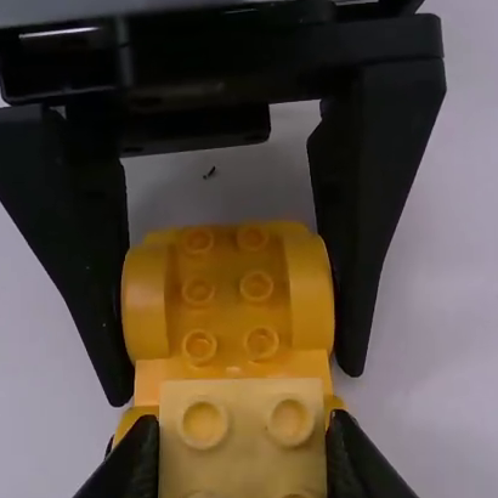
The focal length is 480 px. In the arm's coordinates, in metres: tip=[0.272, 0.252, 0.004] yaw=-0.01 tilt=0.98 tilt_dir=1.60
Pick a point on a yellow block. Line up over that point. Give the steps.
Yellow block: at (243, 485)
Spot straight below the gripper: (246, 441)
Error right in the image ≈ 0.000 m
Error up in the image ≈ -0.009 m
Image right, in the arm's axes = (cos(yaw), sin(yaw)) = (cos(-0.01), sin(-0.01)) = (1.000, -0.010)
Image up, in the arm's axes = (-sin(yaw), cos(yaw)) = (0.010, 1.000)
Move = error right · image right + error up · image up = 0.000 · (1.000, -0.010) + (-0.009) · (0.010, 1.000) = (0.000, -0.009) m
Target = tip + move = (0.272, 0.252) + (0.000, -0.009) = (0.272, 0.243) m
Distance to move = √(0.000² + (-0.009)²) = 0.009 m
Lined up already (within 0.02 m)? 0.009 < 0.02, so yes
